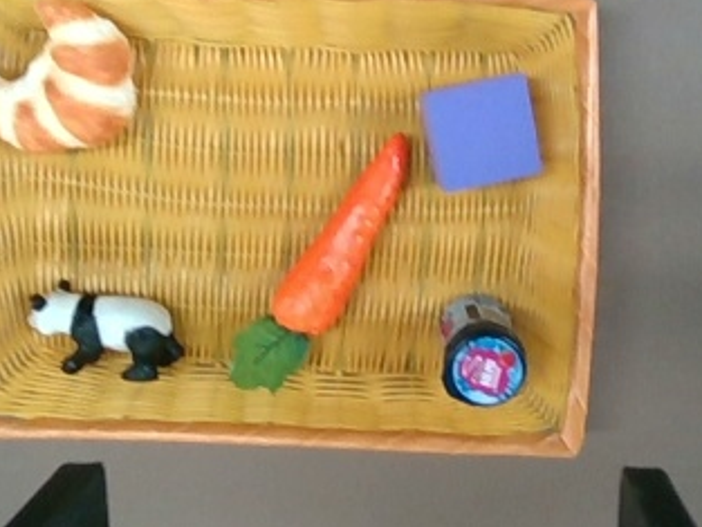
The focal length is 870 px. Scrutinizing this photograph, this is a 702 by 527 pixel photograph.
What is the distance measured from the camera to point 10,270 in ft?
1.901

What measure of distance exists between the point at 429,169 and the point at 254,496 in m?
0.258

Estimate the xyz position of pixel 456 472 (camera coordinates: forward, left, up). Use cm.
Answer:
(61.5, -7.4, -14.4)

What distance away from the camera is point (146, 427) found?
0.545m

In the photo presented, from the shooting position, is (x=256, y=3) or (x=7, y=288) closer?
(x=256, y=3)

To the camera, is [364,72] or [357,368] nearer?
[364,72]

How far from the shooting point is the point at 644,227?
577mm

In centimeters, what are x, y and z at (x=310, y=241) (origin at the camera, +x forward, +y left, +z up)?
(58.1, 2.6, 1.6)

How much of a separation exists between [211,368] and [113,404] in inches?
2.62

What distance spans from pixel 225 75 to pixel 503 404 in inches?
10.68

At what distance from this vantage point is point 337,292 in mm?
553

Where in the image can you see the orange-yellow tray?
(570, 250)

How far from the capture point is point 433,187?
56.6 centimetres

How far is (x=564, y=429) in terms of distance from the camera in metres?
0.534

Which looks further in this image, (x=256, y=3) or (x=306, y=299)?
(x=306, y=299)

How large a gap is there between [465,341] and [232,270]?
0.565 ft

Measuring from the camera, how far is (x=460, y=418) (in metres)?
0.558

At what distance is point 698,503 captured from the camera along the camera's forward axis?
2.015 ft
